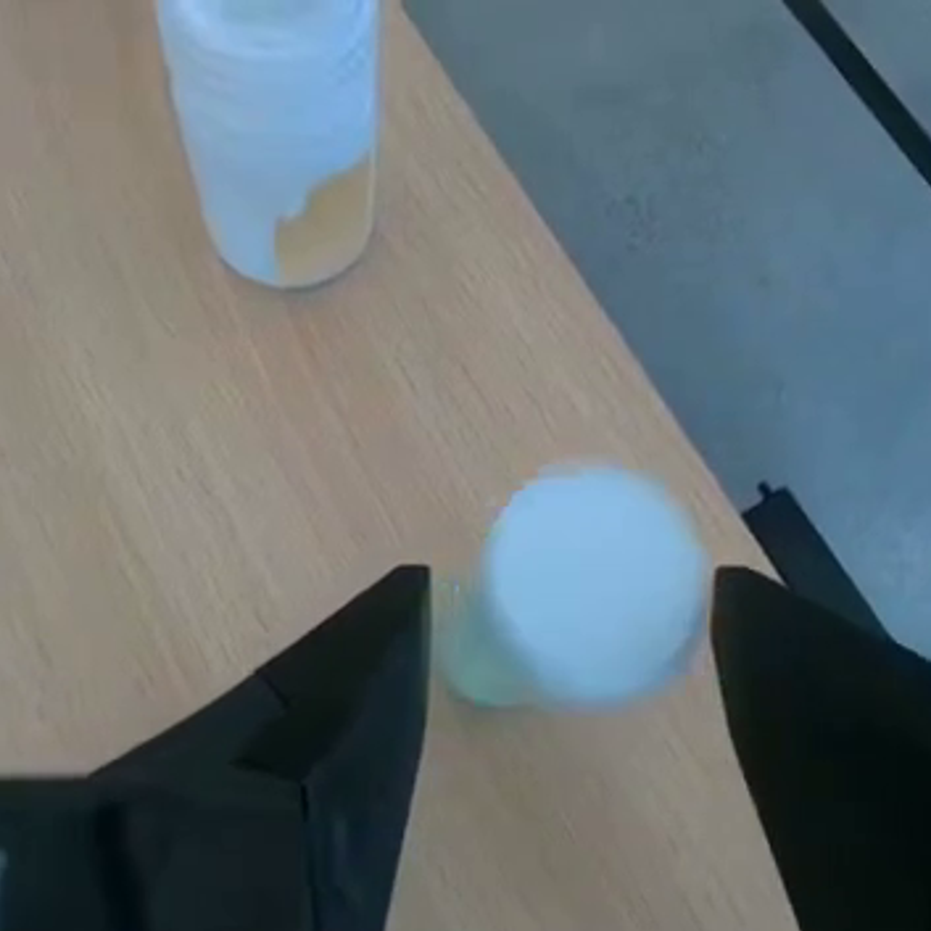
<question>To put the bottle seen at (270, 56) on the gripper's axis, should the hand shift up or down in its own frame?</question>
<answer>Move the gripper up.</answer>
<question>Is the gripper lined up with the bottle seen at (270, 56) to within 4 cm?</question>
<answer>no</answer>
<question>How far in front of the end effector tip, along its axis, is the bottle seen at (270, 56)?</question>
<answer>34 mm or so.</answer>
